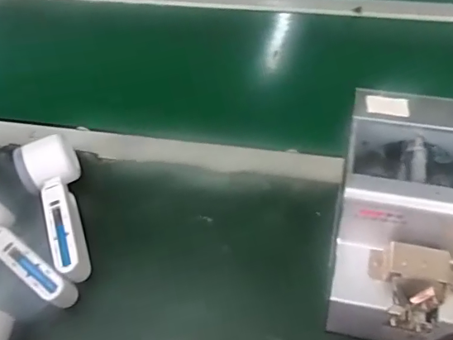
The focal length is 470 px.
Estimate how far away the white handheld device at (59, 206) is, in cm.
50.1
